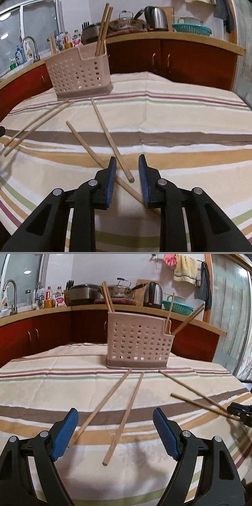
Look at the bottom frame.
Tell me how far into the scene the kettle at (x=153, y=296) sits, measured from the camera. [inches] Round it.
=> 26 in.
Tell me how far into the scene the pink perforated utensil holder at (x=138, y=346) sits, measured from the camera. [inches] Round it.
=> 11 in.
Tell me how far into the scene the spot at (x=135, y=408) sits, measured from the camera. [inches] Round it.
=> 8 in.
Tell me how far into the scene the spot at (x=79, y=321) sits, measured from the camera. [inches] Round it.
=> 32 in.
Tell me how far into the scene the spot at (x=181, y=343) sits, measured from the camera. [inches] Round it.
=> 26 in.
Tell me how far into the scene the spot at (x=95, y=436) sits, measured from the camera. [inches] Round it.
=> 6 in.
